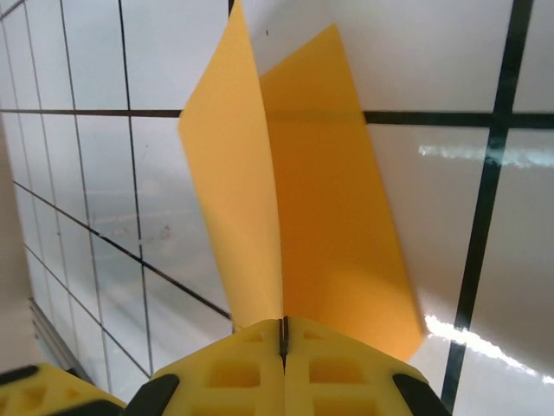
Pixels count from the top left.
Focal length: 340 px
Estimate depth: point (86, 342).
[A] 17.5 centimeters
[B] 38.1 centimeters
-> B
Does point (215, 328) fall at a range of less than 8 centimeters from the camera?
[A] Yes
[B] No
-> B
How much distance lies between point (331, 30) and point (293, 110), point to point?
[A] 1.8 centimeters
[B] 2.9 centimeters
-> B
How far away from the viewer does point (293, 110) sit?
[A] 6.2 centimeters
[B] 49.8 centimeters
[C] 24.8 centimeters
[D] 12.4 centimeters
-> D
Point (132, 114) vs point (331, 30), which is nearer the lens?
[A] point (331, 30)
[B] point (132, 114)
-> A
Depth reading at point (495, 212)?
[A] 8.6 centimeters
[B] 16.4 centimeters
-> A
What depth does the camera see point (517, 24) at?
[A] 7.7 centimeters
[B] 4.3 centimeters
-> A
